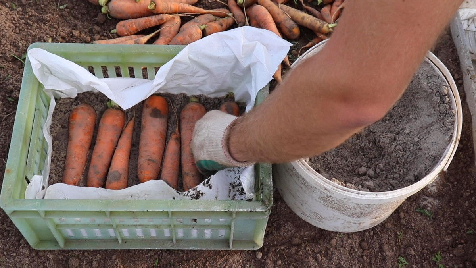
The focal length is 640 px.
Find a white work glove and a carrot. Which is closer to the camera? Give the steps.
White work glove: at (214, 143), depth: about 95.6 cm
Carrot: at (186, 139), depth: about 113.2 cm
Comparison: 95.6 < 113.2
Closer: white work glove
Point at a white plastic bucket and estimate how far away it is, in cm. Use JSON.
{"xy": [348, 201], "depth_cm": 96.9}
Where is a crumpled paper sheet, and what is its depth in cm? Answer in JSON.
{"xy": [177, 76], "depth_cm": 111.7}
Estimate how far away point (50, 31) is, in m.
1.273
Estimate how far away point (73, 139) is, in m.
1.104
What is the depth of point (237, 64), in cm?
111.0
